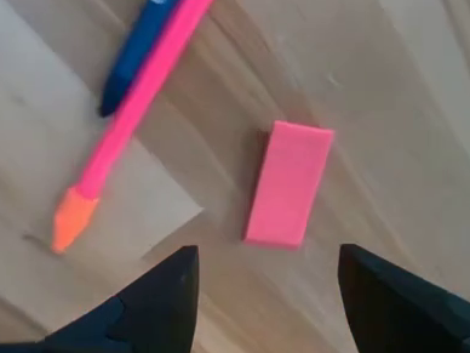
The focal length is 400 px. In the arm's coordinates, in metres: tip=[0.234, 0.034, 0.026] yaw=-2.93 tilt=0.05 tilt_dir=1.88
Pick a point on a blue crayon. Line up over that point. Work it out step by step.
Blue crayon: pixel (116, 87)
Spot straight below the gripper: (263, 200)
Offset right in the picture ≈ -0.047 m
Offset up in the picture ≈ 0.041 m
Picture right, in the arm's axes = (cos(yaw), sin(yaw)) = (cos(-2.93), sin(-2.93)) = (-0.978, -0.210)
Picture up, in the arm's axes = (-sin(yaw), cos(yaw)) = (0.210, -0.978)
Move = offset right × picture right + offset up × picture up = -0.047 × (-0.978, -0.210) + 0.041 × (0.210, -0.978) = (0.055, -0.030) m
Goal = tip + move = (0.234, 0.034) + (0.055, -0.030) = (0.289, 0.004) m
Length of the move = √(0.055² + (-0.030)²) = 0.063 m
Lined up before the move (within 0.02 m)? 0.063 ≥ 0.02, so no
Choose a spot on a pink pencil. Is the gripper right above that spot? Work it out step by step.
Pink pencil: pixel (81, 197)
Spot straight below the gripper: (263, 200)
Offset right in the picture ≈ -0.064 m
Offset up in the picture ≈ 0.003 m
Picture right, in the arm's axes = (cos(yaw), sin(yaw)) = (cos(-2.93), sin(-2.93)) = (-0.978, -0.210)
Picture up, in the arm's axes = (-sin(yaw), cos(yaw)) = (0.210, -0.978)
Move = offset right × picture right + offset up × picture up = -0.064 × (-0.978, -0.210) + 0.003 × (0.210, -0.978) = (0.063, 0.011) m
Goal = tip + move = (0.234, 0.034) + (0.063, 0.011) = (0.297, 0.045) m
Length of the move = √(0.063² + 0.011²) = 0.064 m
Lined up (within 0.02 m)? 0.064 ≥ 0.02, so no
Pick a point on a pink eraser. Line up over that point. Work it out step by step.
Pink eraser: pixel (299, 143)
Spot straight below the gripper: (263, 200)
Offset right in the picture ≈ 0.012 m
Offset up in the picture ≈ 0.021 m
Picture right, in the arm's axes = (cos(yaw), sin(yaw)) = (cos(-2.93), sin(-2.93)) = (-0.978, -0.210)
Picture up, in the arm's axes = (-sin(yaw), cos(yaw)) = (0.210, -0.978)
Move = offset right × picture right + offset up × picture up = 0.012 × (-0.978, -0.210) + 0.021 × (0.210, -0.978) = (-0.007, -0.023) m
Goal = tip + move = (0.234, 0.034) + (-0.007, -0.023) = (0.227, 0.011) m
Length of the move = √((-0.007)² + (-0.023)²) = 0.024 m
Lined up before the move (within 0.02 m)? 0.024 ≥ 0.02, so no
